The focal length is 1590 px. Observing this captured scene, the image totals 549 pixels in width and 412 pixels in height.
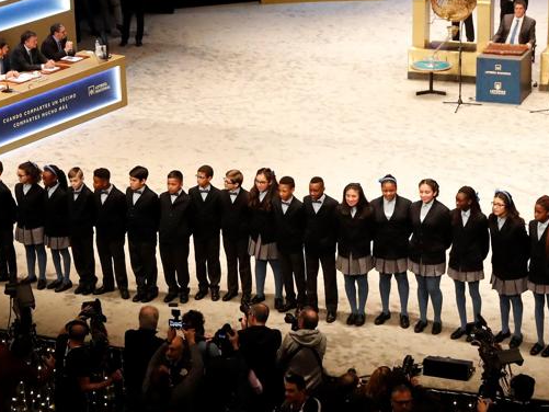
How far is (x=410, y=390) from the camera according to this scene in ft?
34.7

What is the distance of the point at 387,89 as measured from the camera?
829 inches

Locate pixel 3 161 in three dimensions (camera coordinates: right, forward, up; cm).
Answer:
(-324, 1904, 53)

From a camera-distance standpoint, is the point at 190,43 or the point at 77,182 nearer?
the point at 77,182

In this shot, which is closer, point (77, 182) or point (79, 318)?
point (79, 318)

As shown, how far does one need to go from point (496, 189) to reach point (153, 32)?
356 inches

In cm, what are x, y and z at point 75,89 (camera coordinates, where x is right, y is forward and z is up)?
(-251, 2003, 147)

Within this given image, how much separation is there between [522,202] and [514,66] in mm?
3859

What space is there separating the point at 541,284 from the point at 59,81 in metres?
8.36

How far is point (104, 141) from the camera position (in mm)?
19417

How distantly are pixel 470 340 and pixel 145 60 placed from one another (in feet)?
34.1

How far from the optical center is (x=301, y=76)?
21.8m

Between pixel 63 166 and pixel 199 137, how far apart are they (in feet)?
5.70

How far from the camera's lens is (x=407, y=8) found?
83.0 ft

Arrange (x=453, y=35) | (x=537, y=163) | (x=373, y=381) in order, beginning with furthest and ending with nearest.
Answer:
(x=453, y=35), (x=537, y=163), (x=373, y=381)

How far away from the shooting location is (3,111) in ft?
62.7

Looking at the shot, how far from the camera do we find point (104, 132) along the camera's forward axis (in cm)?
1985

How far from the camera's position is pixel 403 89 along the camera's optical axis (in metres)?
21.0

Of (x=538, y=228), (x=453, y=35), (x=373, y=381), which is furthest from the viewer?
(x=453, y=35)

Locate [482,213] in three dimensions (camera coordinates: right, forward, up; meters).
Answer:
(1.95, 15.00, -0.07)

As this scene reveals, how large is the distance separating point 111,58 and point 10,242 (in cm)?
591

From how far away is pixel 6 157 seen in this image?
1921 cm

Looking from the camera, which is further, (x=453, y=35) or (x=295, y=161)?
(x=453, y=35)
